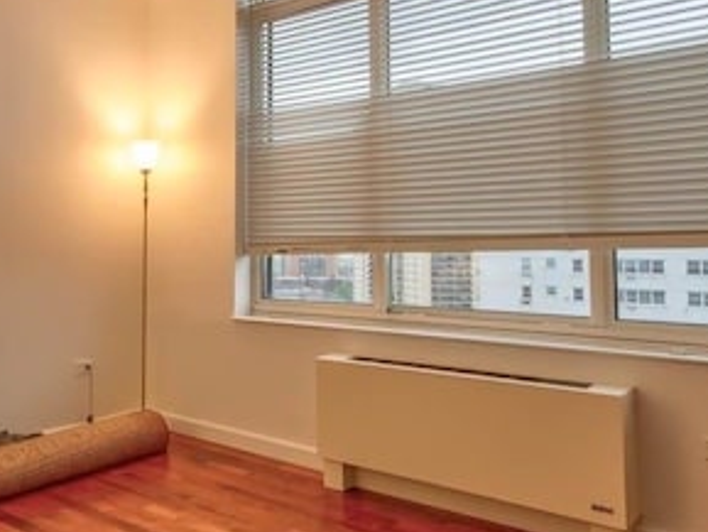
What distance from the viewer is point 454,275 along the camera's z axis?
3.72m

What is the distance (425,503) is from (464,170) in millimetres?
1570

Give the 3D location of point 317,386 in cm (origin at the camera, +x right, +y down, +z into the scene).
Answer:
(-22, 60, 368)

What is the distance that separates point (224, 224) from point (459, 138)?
1451 millimetres

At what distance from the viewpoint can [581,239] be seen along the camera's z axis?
3.30 metres

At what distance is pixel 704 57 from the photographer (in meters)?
3.06

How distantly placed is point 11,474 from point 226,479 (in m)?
1.08

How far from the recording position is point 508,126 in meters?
3.45

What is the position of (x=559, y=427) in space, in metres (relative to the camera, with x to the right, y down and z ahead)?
(0.76, 0.62, 3.10)

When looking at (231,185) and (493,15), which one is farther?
(231,185)

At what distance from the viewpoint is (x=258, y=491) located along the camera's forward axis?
3.53 metres

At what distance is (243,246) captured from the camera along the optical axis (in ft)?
13.9

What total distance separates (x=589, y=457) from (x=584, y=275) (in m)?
0.79

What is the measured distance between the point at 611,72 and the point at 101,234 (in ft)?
9.27

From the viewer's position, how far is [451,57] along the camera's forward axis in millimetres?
3590

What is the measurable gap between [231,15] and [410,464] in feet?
8.78

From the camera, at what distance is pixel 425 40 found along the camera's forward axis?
367 cm

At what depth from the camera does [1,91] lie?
347 centimetres

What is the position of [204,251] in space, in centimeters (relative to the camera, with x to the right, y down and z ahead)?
(-93, -9, 425)

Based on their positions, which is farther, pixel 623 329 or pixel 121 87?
pixel 121 87
